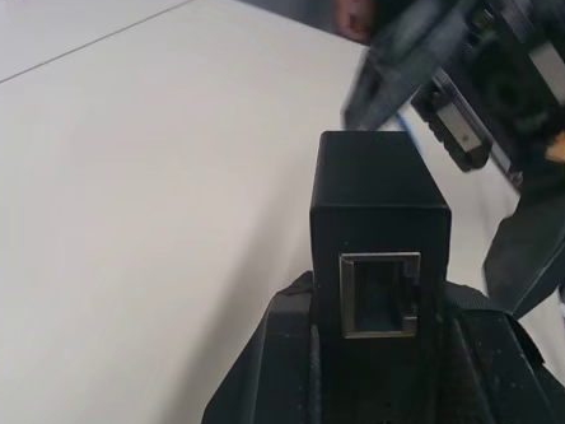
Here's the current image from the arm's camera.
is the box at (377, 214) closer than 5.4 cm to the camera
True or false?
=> false
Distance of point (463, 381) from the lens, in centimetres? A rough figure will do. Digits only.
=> 7
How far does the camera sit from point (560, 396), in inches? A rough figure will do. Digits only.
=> 2
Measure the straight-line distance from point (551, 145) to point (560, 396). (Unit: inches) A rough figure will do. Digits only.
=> 5
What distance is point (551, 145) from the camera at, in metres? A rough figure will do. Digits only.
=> 0.16
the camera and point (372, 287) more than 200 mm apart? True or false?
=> false
